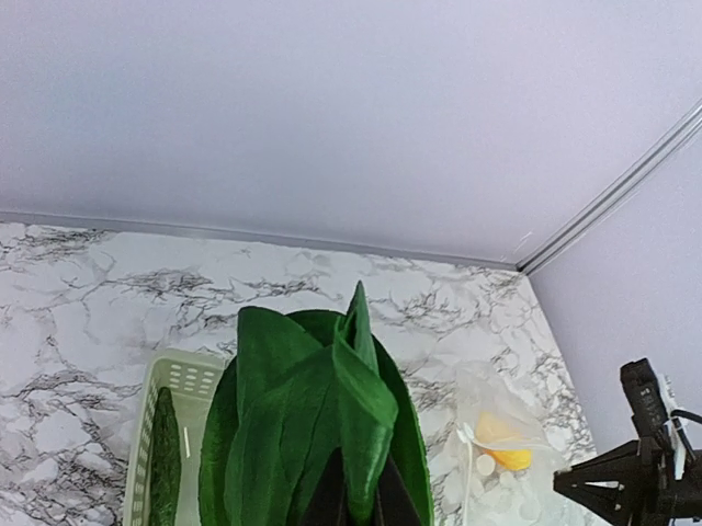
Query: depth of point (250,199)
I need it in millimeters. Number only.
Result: 456
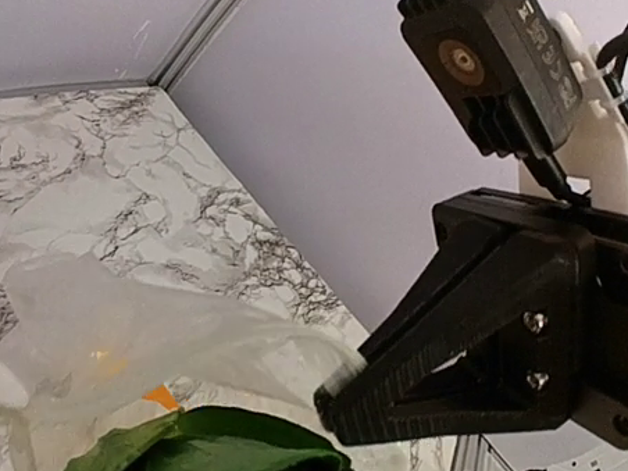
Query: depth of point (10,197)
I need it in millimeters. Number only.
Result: 370
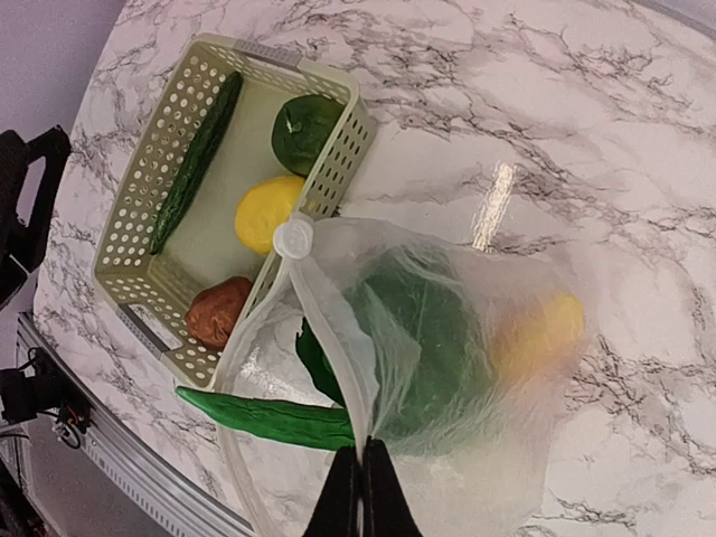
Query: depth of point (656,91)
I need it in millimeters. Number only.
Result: 252
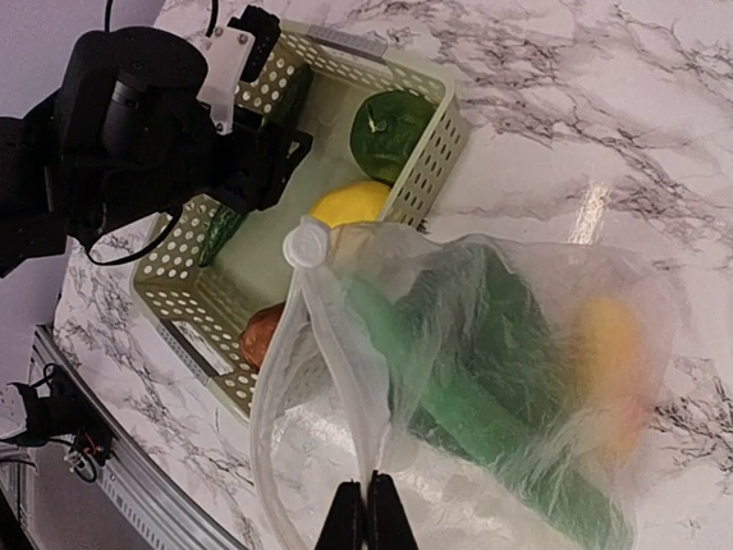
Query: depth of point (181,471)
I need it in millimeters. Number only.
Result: 458
